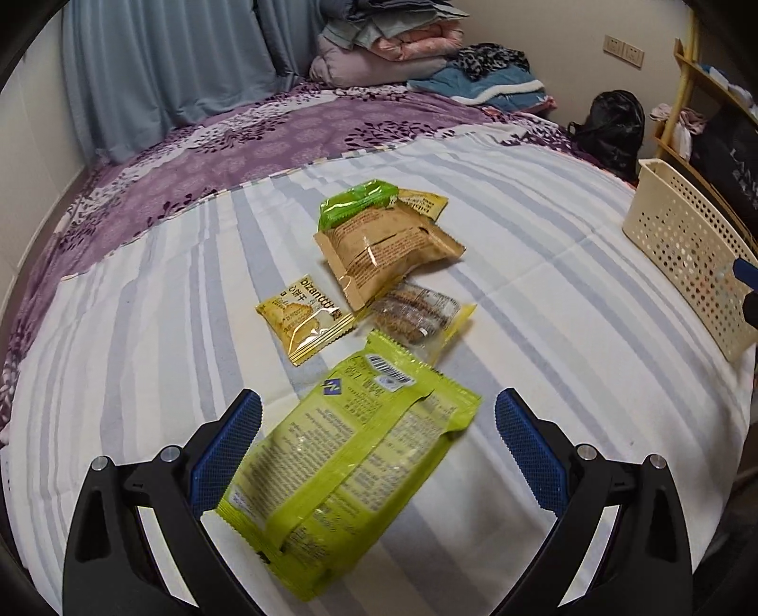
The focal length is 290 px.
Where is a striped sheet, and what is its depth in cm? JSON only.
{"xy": [146, 345], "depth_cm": 21.4}
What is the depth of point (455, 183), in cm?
34.8
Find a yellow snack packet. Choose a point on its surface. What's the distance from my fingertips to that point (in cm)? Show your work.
Where the fingertips would meet: pixel (375, 386), depth ~ 13.1 cm
Yellow snack packet: pixel (301, 315), depth ~ 20.6 cm
Ahead = object depth - fingertip depth = 20.6 - 13.1 = 7.5 cm
Right of the fingertips ~ -5.3 cm
Down from the fingertips ~ -3.2 cm
Total distance = sqrt(ahead**2 + right**2 + down**2) = sqrt(7.5**2 + (-5.3)**2 + (-3.2)**2) = 9.7 cm
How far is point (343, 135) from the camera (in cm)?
64.9
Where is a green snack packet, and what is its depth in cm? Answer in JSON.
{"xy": [340, 208], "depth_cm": 22.7}
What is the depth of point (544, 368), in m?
0.180
